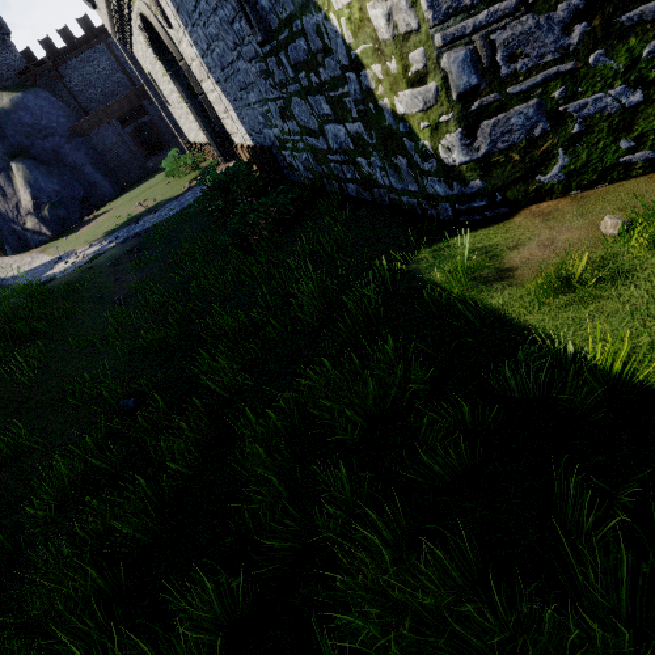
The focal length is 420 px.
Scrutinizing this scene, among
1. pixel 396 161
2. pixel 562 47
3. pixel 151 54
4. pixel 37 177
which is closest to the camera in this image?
pixel 562 47

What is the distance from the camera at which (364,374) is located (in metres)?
4.13

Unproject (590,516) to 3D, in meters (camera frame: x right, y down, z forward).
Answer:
(1.74, 1.26, 2.67)

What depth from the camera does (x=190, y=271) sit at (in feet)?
36.2

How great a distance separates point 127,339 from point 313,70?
6215mm

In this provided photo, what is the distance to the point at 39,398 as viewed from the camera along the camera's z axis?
720 centimetres

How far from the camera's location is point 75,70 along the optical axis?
40901mm

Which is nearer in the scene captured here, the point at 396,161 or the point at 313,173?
the point at 396,161

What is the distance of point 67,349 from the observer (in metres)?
8.83

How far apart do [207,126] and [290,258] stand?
1677 centimetres

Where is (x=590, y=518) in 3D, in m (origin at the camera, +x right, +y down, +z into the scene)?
(1.63, 1.19, 2.50)

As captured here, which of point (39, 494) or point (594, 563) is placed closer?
point (594, 563)

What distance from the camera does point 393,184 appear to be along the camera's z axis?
7.61 metres

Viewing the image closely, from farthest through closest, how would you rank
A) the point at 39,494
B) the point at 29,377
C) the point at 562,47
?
the point at 29,377
the point at 39,494
the point at 562,47

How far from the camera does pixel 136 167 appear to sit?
3938cm

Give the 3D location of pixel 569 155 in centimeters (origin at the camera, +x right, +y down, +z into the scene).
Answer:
(307, -217, 537)

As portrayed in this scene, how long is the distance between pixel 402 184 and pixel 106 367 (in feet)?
19.3

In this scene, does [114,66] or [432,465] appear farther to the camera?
[114,66]

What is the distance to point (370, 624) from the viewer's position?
2521 mm

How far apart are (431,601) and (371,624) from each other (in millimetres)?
405

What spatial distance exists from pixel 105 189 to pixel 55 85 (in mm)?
12581

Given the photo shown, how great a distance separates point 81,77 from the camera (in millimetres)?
41272

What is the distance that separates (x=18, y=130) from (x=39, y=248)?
12.1 m
